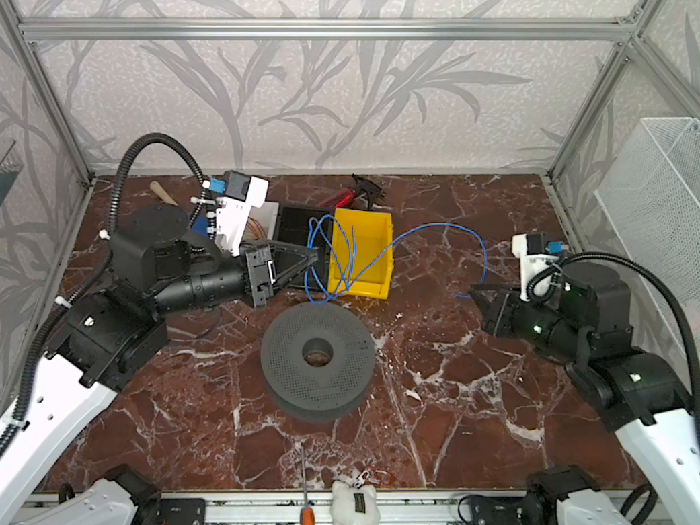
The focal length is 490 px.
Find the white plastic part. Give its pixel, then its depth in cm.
(355, 509), 73.6 cm
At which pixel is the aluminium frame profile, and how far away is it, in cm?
(32, 31), 95.7 cm
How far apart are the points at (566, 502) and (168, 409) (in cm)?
61.8
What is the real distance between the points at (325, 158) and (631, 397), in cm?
86.8
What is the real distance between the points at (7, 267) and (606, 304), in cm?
99.6
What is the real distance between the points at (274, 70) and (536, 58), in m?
0.558
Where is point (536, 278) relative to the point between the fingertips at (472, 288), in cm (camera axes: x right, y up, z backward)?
4.1, 3.0, 11.6
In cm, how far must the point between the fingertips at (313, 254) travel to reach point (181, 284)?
16.4
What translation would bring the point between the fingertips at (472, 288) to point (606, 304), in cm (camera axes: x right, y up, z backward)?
6.6, 1.6, 22.2
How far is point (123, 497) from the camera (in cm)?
63.1
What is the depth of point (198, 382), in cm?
90.0
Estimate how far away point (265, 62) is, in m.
1.049
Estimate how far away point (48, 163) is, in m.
1.127
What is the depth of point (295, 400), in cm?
81.6
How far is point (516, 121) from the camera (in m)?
1.172
